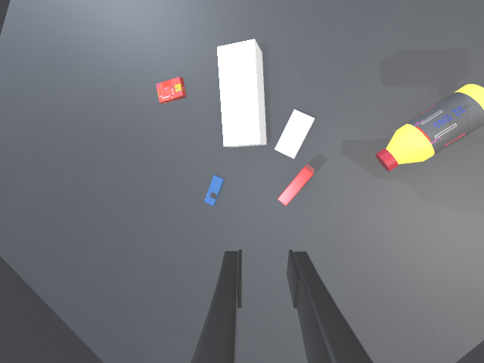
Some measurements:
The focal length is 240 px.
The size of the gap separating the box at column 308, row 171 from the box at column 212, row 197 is 11.1 cm.
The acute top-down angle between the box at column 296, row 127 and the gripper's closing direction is 64°.
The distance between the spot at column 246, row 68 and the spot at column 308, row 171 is 18.0 cm.
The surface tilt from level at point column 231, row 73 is 0°.
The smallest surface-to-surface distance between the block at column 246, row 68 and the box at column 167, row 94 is 8.6 cm.
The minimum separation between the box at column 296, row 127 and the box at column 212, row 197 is 10.6 cm.
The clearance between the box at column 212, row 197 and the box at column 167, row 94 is 15.2 cm.
